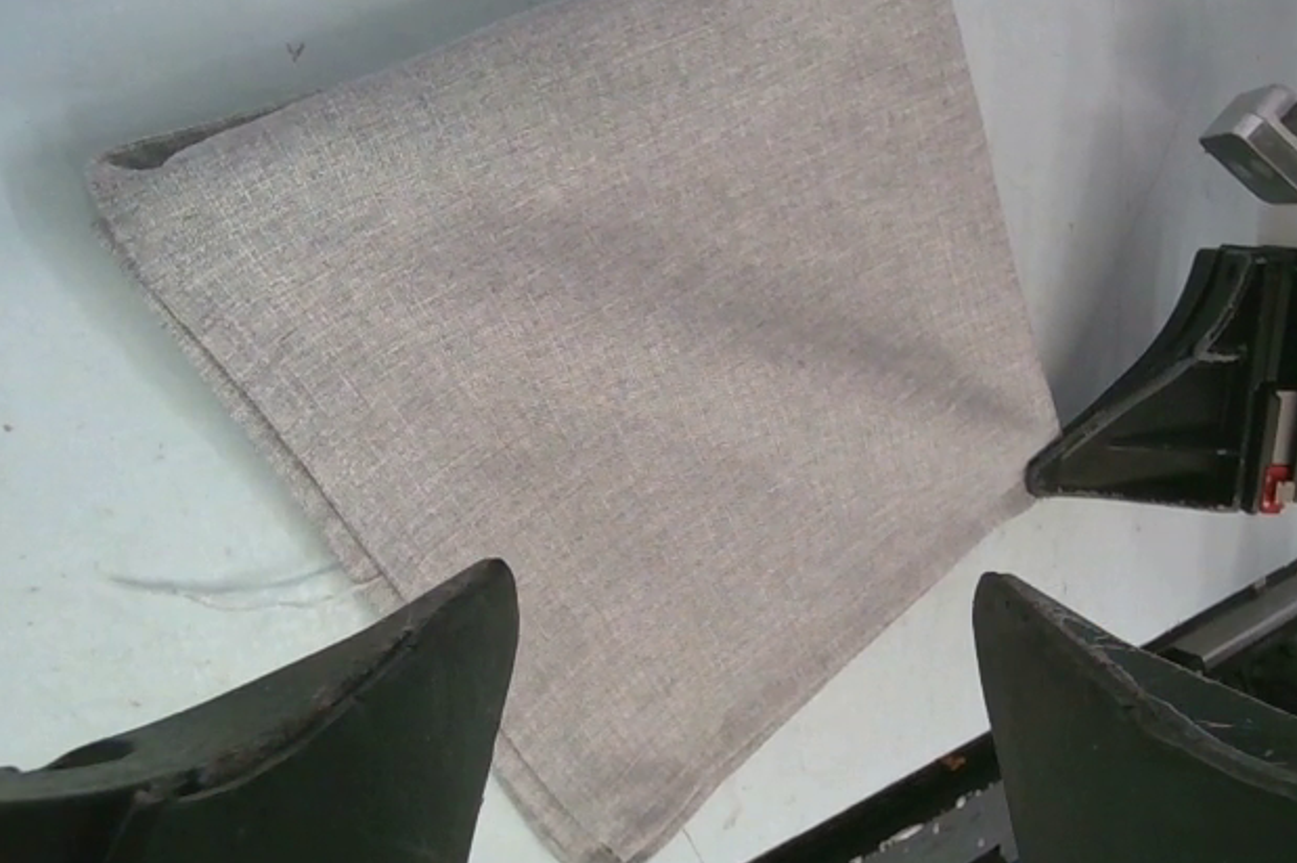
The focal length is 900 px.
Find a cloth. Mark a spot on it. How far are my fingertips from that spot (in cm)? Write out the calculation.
Where the fingertips would meet: pixel (741, 595), depth ≈ 14.9 cm
Cloth: pixel (581, 283), depth ≈ 25.9 cm
Ahead = object depth − fingertip depth = 25.9 − 14.9 = 11.0 cm
Right of the fingertips ≈ -4.7 cm
Down from the fingertips ≈ -7.7 cm
Distance = √(ahead² + right² + down²) = √(11.0² + (-4.7)² + (-7.7)²) = 14.2 cm
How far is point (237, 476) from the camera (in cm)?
22.2
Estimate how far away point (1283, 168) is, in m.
0.33
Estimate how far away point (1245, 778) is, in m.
0.07
